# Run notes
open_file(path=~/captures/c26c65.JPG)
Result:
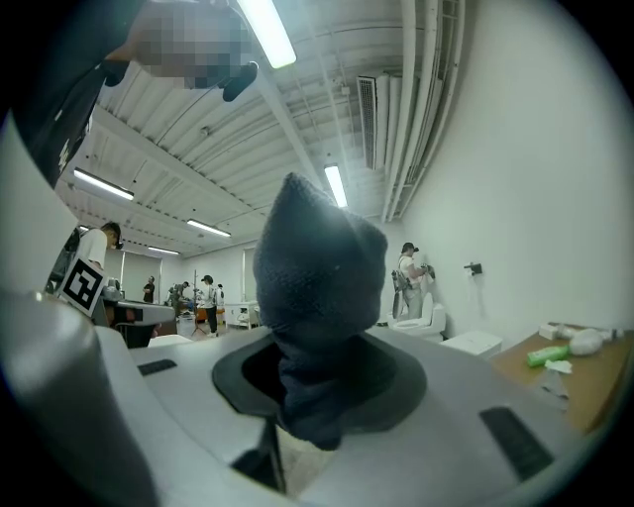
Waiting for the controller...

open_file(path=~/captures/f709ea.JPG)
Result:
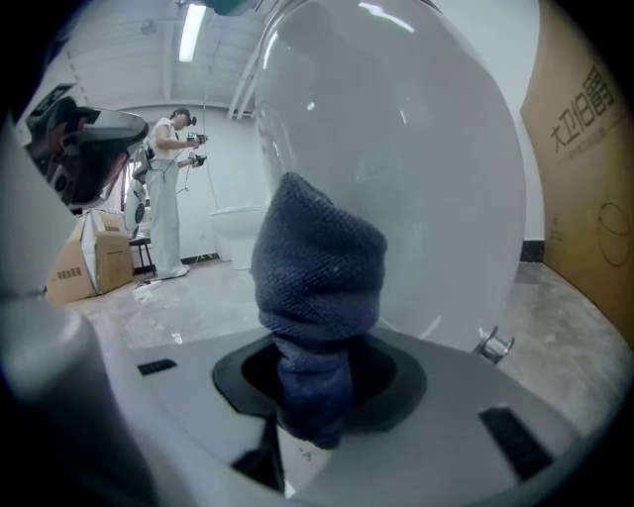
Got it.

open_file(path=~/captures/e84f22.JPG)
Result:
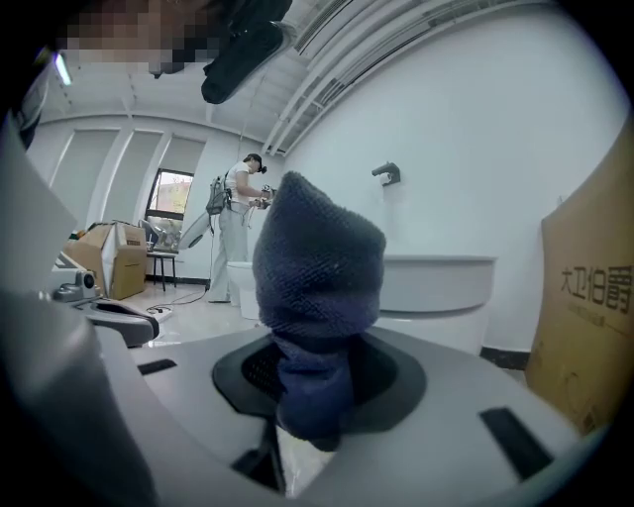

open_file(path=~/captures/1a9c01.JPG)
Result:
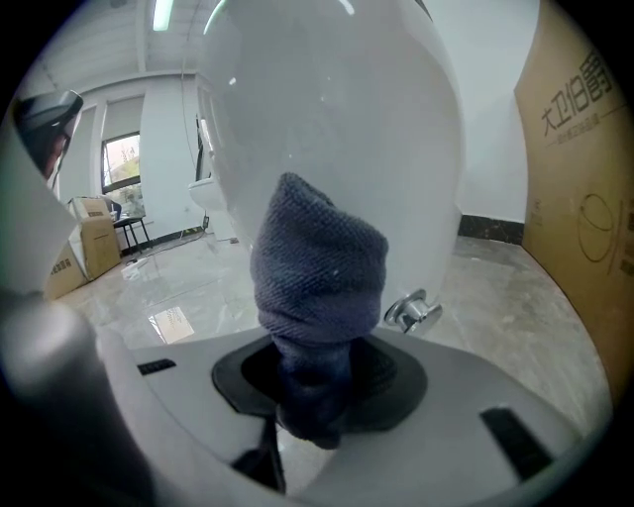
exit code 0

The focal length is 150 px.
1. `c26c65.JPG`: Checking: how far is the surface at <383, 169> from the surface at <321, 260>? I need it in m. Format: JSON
{"value_m": 2.72}
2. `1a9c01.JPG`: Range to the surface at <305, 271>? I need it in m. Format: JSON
{"value_m": 0.06}
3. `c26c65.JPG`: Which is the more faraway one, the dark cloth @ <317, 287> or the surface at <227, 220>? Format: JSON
{"value": "surface at <227, 220>"}
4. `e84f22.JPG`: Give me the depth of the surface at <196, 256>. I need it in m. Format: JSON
{"value_m": 1.83}
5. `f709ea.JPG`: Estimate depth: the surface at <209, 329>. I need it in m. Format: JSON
{"value_m": 0.29}
